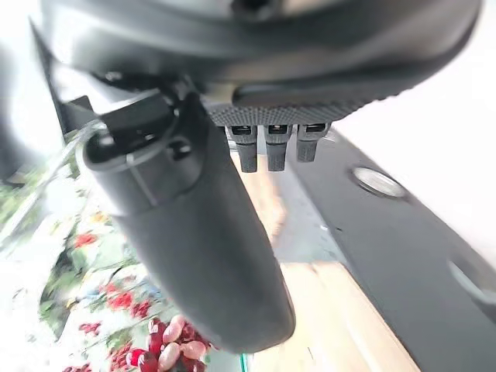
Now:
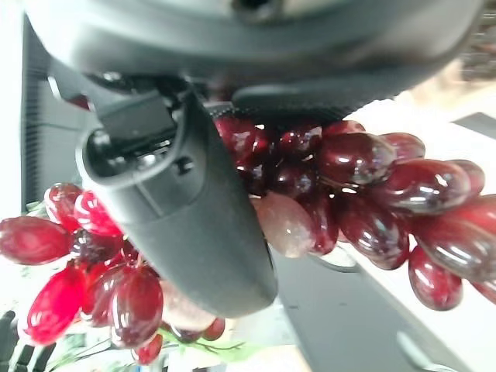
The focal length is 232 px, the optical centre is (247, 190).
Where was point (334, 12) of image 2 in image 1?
on the gripper
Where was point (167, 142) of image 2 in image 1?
moved
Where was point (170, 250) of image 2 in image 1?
moved
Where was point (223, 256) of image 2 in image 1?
moved
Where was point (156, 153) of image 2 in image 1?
moved
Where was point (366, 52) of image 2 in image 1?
on the gripper
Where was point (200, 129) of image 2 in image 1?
on the gripper
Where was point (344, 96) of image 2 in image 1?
on the gripper
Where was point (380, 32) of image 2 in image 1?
on the gripper
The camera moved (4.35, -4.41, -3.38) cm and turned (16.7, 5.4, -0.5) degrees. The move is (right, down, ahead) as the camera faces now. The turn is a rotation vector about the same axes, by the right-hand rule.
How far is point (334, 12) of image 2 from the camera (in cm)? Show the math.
In image 1: it moves with the camera, so can't triangulate
Depth ≈ 3.7 cm
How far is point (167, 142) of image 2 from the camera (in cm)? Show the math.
In image 1: it moved, so can't triangulate
Depth ≈ 5.4 cm
